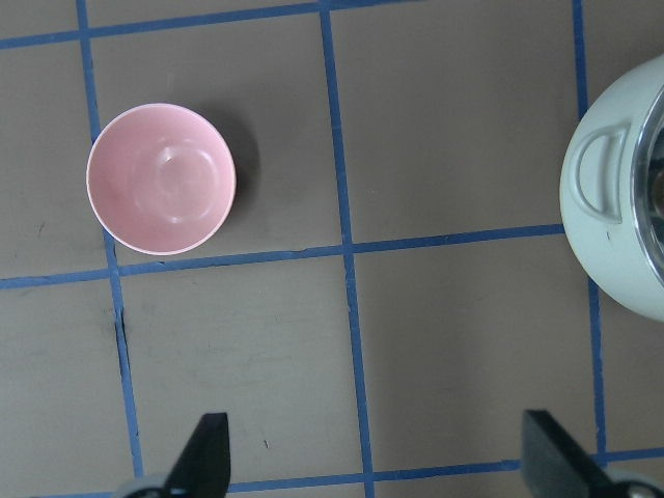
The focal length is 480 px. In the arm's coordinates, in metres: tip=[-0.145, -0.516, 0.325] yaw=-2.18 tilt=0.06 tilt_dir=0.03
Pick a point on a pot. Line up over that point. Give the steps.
Pot: pixel (612, 178)
Spot straight below the gripper: (359, 289)
Offset right in the picture: about 0.196 m
Offset up in the picture: about 0.100 m
Picture right, in the arm's axes = (cos(yaw), sin(yaw)) = (cos(-2.18), sin(-2.18)) = (-0.572, -0.820)
Picture up, in the arm's axes = (-sin(yaw), cos(yaw)) = (0.820, -0.572)
Move = offset right * picture right + offset up * picture up = 0.196 * (-0.572, -0.820) + 0.100 * (0.820, -0.572) = (-0.030, -0.218) m
Target = tip + move = (-0.145, -0.516) + (-0.030, -0.218) = (-0.175, -0.734) m
Length of the move = sqrt((-0.030)^2 + (-0.218)^2) = 0.220 m
Lined up to begin with (within 0.02 m)? 0.220 >= 0.02, so no
